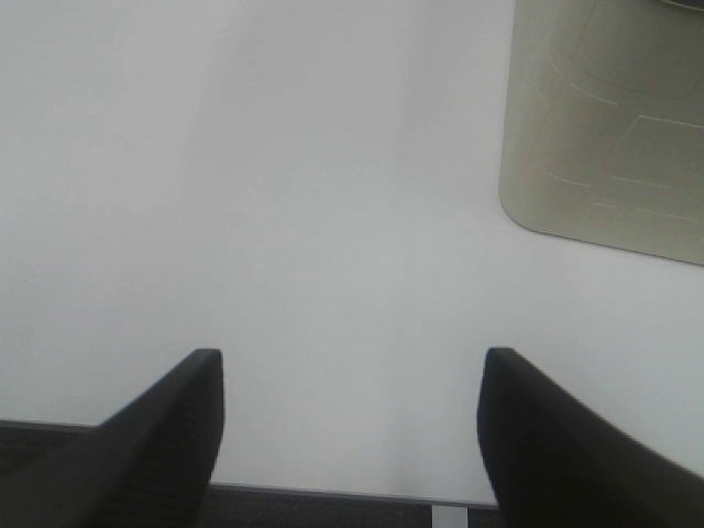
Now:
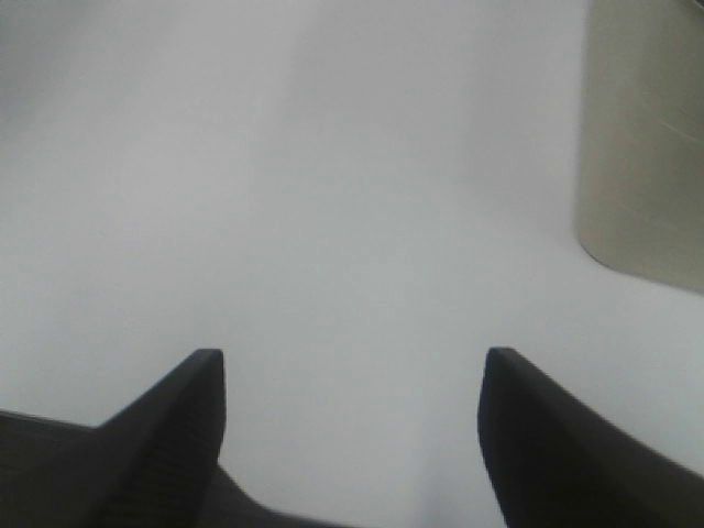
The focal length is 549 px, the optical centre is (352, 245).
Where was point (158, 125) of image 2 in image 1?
[79, 117]
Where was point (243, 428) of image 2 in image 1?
hidden
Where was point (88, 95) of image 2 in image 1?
[3, 89]
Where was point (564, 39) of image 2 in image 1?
[483, 22]
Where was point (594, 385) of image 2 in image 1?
[524, 344]
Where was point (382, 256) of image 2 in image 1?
[316, 235]
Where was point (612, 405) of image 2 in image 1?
[541, 361]
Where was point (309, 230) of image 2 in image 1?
[242, 214]
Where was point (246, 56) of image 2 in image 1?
[170, 46]
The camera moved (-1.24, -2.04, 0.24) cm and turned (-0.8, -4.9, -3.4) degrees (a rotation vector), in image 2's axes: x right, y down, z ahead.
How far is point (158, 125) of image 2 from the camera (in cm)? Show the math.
Same point in image 1: (79, 117)
Lens distortion: small
Corrected for the turn = (79, 117) rotated by (0.8, 4.9, 3.4) degrees = (142, 100)
Shift in y = 100 - 125 = -25 px
Pixels from centre = 100 - 245 = -145 px
Depth = (focal length * move down - pixels from centre * move ahead) / shift = (549 * (-2.04) - (-145) * 0.24) / (-25) = (-1119.96 - (-34.8)) / (-25) = -1085.16 / (-25) = 43.4 cm
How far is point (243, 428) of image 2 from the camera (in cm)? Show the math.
Same point in image 1: hidden, so can't triangulate
Depth ≈ 32.6 cm
